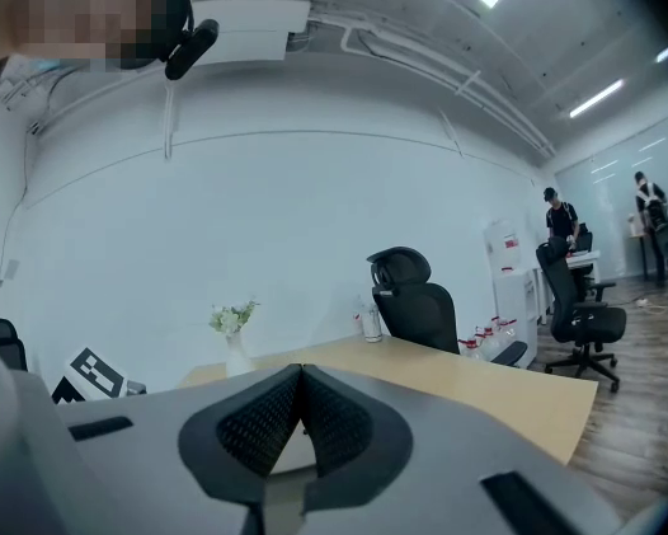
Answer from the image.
From the lens, point (332,353) is about 81.1 centimeters away.
In camera coordinates, point (222,148) has a depth of 97.6 centimeters.
In camera coordinates, point (205,327) has a depth of 80.6 centimeters.
Taking depth into account, point (467,345) and point (325,141) are 168.3 centimeters apart.
The estimated depth of point (408,198) from the camera is 134.2 centimeters.
Looking through the camera, point (234,122) is about 102.8 centimeters away.
Seen from the camera, point (467,345) lies at a depth of 113.1 centimeters.
The estimated distance from point (408,198) to point (222,148) is 130.9 centimeters.
